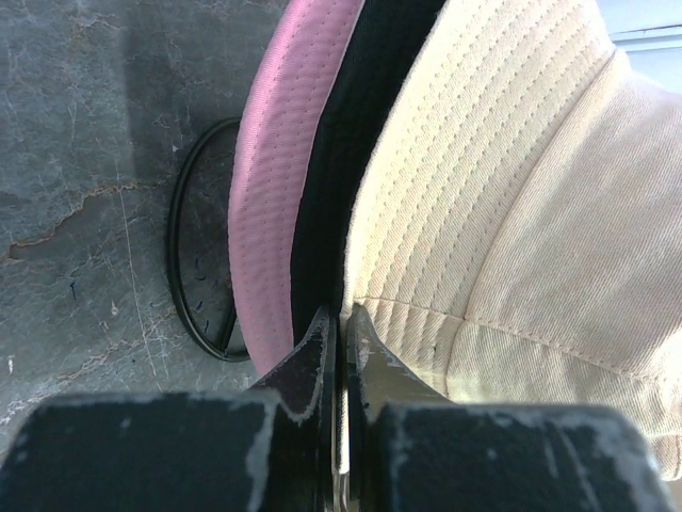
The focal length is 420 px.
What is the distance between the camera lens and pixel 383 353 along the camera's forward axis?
9.7 cm

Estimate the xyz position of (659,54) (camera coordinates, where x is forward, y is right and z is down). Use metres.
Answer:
(0.701, 0.531, -0.341)

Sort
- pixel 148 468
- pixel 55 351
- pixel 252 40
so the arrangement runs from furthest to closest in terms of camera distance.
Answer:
pixel 252 40, pixel 55 351, pixel 148 468

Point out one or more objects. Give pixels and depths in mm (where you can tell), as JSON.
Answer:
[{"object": "wire ring", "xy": [174, 256]}, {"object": "pink hat", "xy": [266, 181], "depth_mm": 143}]

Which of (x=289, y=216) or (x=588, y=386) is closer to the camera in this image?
(x=289, y=216)

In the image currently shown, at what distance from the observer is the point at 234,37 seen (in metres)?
0.225

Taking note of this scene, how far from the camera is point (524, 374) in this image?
0.621 feet

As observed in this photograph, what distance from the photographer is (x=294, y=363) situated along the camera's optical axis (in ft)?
0.298

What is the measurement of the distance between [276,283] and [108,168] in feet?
0.256

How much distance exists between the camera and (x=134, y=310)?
173 mm

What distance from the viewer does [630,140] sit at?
0.200m

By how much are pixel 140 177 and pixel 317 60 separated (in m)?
0.088

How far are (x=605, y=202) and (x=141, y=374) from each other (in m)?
0.227

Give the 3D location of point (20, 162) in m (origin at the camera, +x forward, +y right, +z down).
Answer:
(0.127, -0.101, -0.029)

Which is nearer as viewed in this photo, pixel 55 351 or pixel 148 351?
pixel 55 351

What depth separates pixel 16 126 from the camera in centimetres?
12.5

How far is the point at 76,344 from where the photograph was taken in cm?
14.8

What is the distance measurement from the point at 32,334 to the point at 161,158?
3.36 inches
